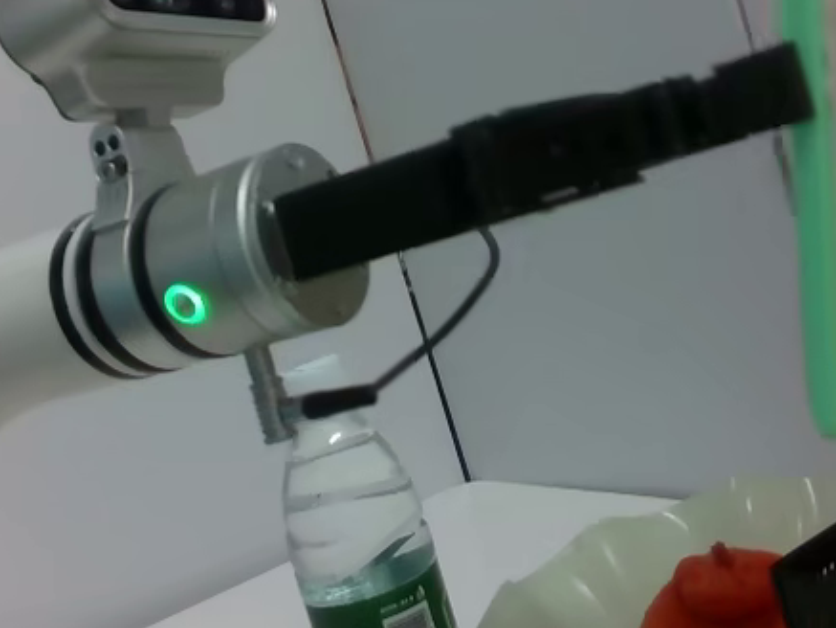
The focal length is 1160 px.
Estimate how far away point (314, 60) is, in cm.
94.9
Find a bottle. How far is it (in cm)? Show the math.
Position in the image: (362, 548)
Edges: (302, 590), (434, 550)
Size in the image = sqrt((434 - 302)^2 + (590 - 550)^2) = 138 px
True size ≈ 5.8 cm
Depth = focal length * true size / size in the image = 1160 * 5.8 / 138 = 48.8 cm
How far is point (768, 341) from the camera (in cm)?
65.8
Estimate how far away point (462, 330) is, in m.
0.92
